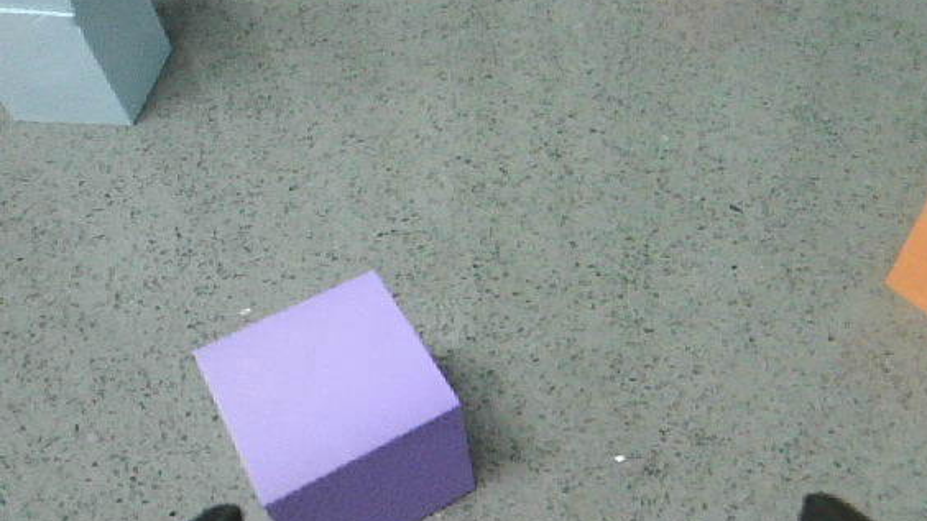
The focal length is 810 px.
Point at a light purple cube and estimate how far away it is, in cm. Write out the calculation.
Location: (337, 406)
Endpoints: (245, 469), (443, 376)
Size in the image = sqrt((443 - 245)^2 + (469 - 376)^2) = 219 px
Real size ≈ 6.1 cm
Depth = focal length * real size / size in the image = 810 * 6.1 / 219 = 22.6 cm
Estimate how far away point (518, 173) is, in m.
0.371
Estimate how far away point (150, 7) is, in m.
0.404
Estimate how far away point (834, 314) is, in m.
0.323
